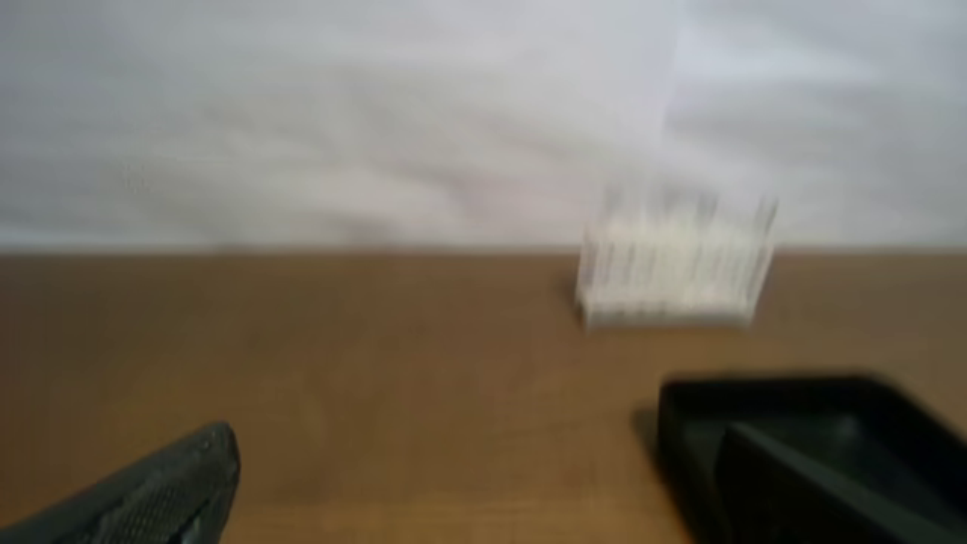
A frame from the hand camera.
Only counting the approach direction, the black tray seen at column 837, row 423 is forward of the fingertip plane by 9 inches.
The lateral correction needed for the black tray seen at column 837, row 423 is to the right.
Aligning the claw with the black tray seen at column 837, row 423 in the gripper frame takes 10 inches to the right and 8 inches down.
